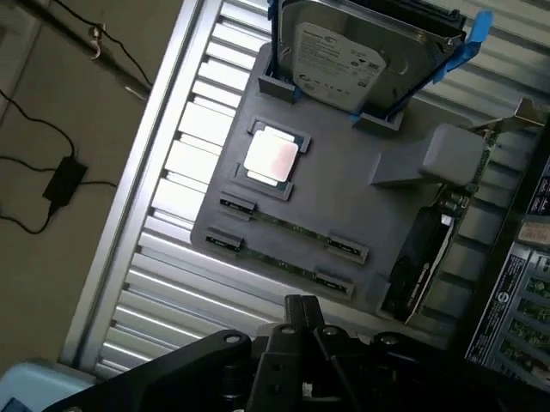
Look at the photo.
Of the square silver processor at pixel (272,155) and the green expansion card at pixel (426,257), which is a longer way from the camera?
the square silver processor

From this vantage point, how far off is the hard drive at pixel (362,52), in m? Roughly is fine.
0.21 meters

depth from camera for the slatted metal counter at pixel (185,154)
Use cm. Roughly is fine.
33 centimeters

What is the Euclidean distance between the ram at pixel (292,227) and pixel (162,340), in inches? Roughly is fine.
7 inches

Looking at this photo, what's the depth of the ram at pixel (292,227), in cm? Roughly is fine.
32 centimeters

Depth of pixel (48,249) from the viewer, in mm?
1207 millimeters

